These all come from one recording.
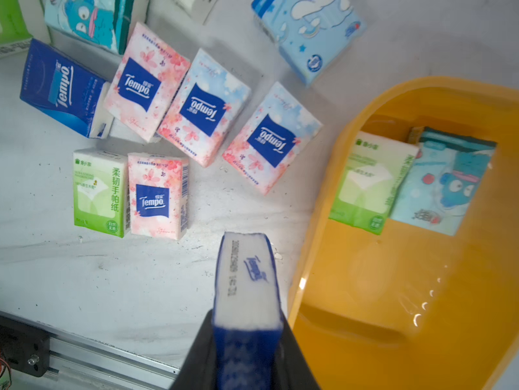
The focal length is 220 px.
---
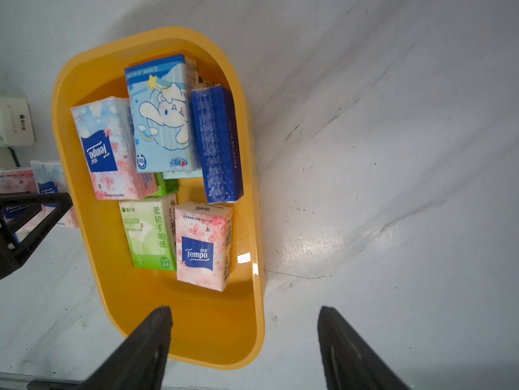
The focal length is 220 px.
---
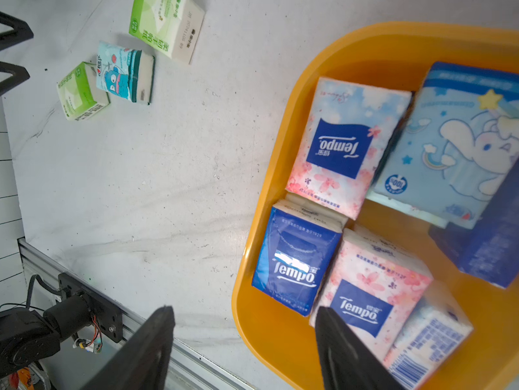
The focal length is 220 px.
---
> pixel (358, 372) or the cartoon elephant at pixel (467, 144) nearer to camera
pixel (358, 372)
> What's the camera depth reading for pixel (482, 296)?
15.3 cm
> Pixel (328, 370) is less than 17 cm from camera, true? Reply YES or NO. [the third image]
YES
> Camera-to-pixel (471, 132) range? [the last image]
12.0 cm
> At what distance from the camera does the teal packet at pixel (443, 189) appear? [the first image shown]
18.3 cm
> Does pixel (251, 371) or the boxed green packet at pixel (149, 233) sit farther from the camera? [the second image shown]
pixel (251, 371)
